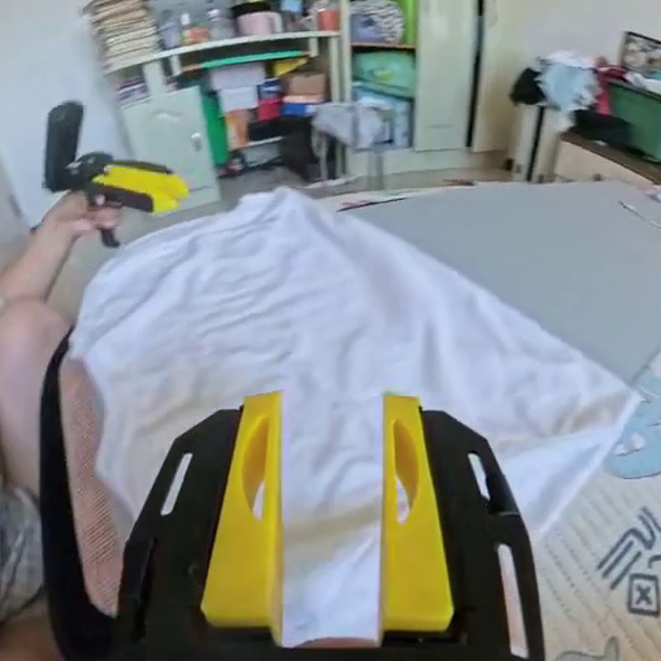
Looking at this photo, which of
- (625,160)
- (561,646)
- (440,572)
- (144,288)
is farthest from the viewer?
(625,160)

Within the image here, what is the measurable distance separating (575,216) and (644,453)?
531mm

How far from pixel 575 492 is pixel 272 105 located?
2359 mm

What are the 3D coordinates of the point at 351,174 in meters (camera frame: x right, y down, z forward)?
(0.119, -0.928, 2.107)

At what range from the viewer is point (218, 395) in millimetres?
271

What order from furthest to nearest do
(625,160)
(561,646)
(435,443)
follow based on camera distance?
(625,160) → (561,646) → (435,443)

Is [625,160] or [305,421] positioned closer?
[305,421]

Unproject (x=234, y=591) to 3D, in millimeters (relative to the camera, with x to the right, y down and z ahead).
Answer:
(-18, 47, 54)

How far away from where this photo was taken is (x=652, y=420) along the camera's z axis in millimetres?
243

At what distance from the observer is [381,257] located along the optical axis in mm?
421

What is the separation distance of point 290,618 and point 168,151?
6.828 ft

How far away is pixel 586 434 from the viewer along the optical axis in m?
0.229

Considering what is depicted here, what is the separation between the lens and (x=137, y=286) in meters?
0.401

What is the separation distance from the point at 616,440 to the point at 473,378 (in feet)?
0.431

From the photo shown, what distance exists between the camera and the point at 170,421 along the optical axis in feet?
0.827

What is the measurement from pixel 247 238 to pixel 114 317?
0.201 meters

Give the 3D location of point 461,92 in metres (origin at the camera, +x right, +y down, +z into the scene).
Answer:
(0.780, -1.495, 1.967)

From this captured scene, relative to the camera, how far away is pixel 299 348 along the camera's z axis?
30.8 centimetres

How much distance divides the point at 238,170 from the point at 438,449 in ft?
8.508

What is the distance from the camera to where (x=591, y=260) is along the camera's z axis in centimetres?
44.7

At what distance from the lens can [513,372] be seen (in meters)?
0.280

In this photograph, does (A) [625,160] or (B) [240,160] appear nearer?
(A) [625,160]

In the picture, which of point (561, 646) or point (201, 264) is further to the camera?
point (201, 264)
